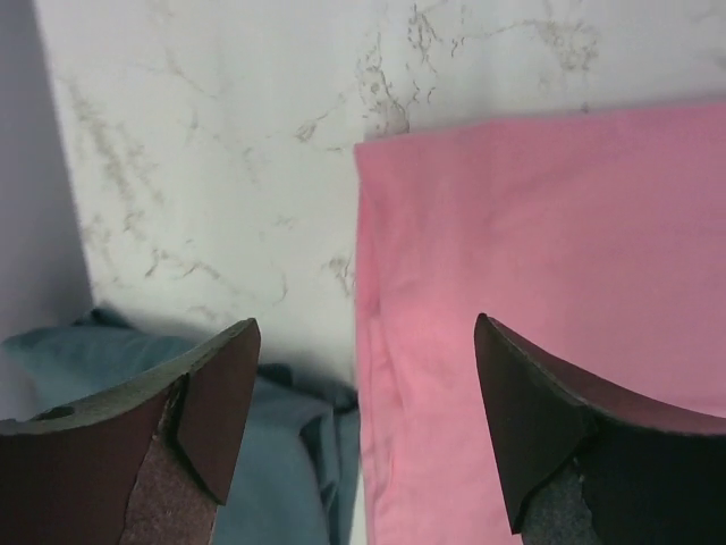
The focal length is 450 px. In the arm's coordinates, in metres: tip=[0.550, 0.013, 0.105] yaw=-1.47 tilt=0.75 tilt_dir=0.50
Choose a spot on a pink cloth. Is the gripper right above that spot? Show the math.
Pink cloth: at (575, 229)
Going straight down, the gripper lands at: (425, 277)
Offset right in the picture ≈ 0.070 m
Offset up in the picture ≈ 0.026 m
Picture right, in the arm's axes = (cos(yaw), sin(yaw)) = (cos(-1.47), sin(-1.47)) = (0.101, -0.995)
Picture up, in the arm's axes = (-sin(yaw), cos(yaw)) = (0.995, 0.101)
Move = offset right × picture right + offset up × picture up = 0.070 × (0.101, -0.995) + 0.026 × (0.995, 0.101) = (0.033, -0.067) m
New position = tip + move = (0.550, 0.013) + (0.033, -0.067) = (0.583, -0.054) m
Distance to move = √(0.033² + (-0.067)²) = 0.075 m
Lined up (within 0.02 m)? 0.075 ≥ 0.02, so no
